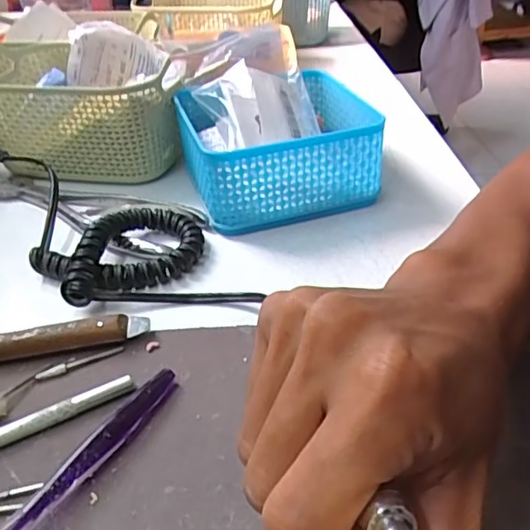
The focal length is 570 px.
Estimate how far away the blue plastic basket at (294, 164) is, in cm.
43.7
